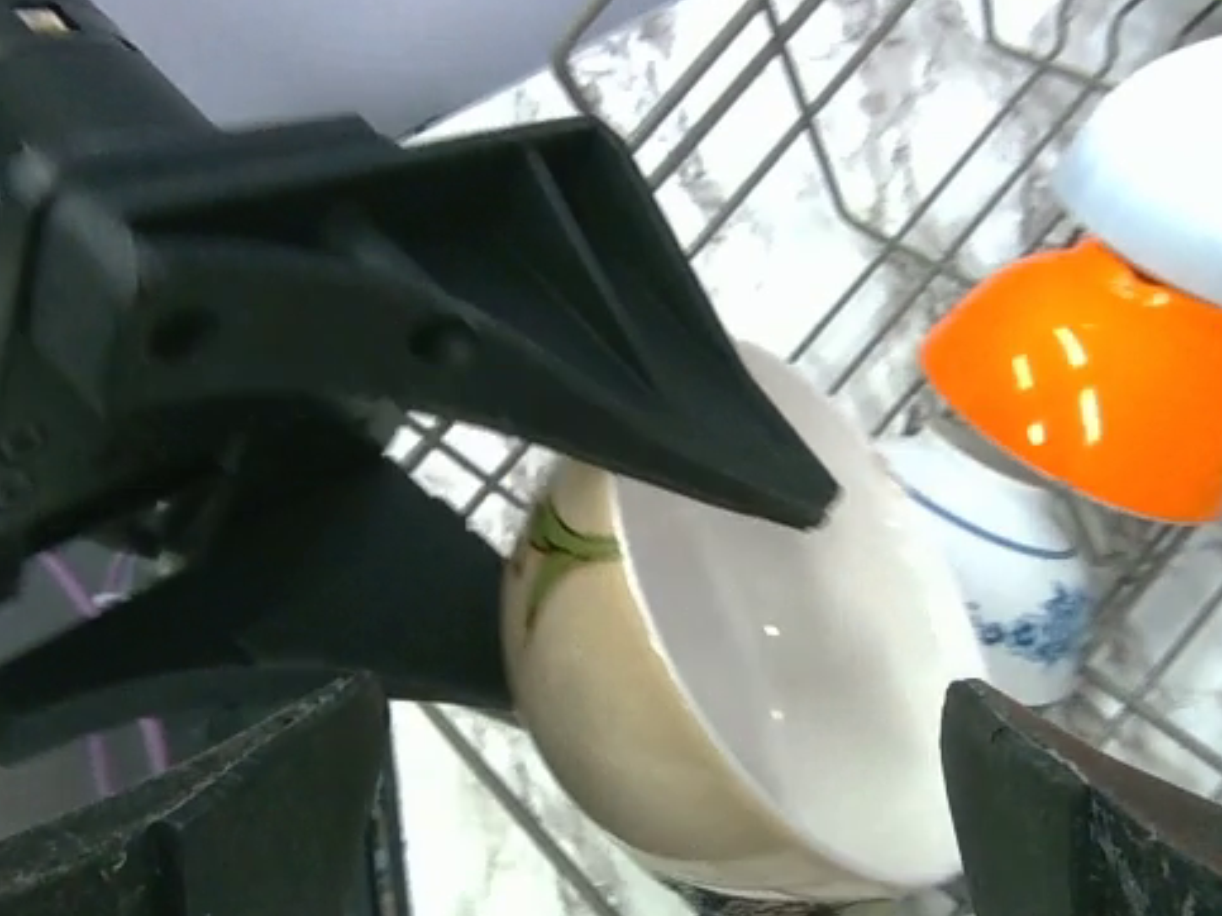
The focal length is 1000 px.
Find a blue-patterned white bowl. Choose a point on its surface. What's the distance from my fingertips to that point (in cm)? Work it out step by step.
Where the fingertips would meet: pixel (657, 704), depth ≈ 14.9 cm
Blue-patterned white bowl: pixel (1010, 552), depth ≈ 29.3 cm
Forward = object depth − fingertip depth = 29.3 − 14.9 = 14.4 cm
Right of the fingertips ≈ 9.9 cm
Down from the fingertips ≈ -2.6 cm
Straight-line distance = √(forward² + right² + down²) = √(14.4² + 9.9² + (-2.6)²) = 17.7 cm
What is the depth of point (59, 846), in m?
0.085
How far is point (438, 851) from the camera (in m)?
0.461
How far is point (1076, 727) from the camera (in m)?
0.383
